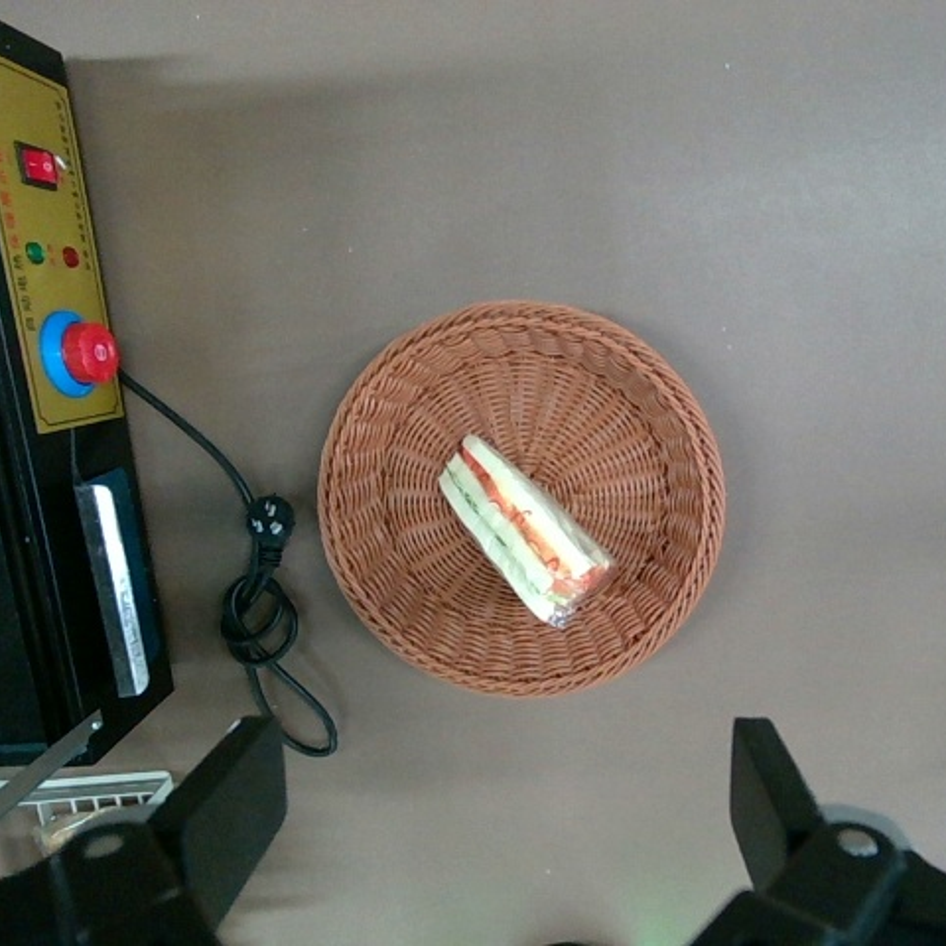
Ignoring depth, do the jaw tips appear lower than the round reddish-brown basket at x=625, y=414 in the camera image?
yes
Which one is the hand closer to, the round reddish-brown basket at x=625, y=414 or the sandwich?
sandwich
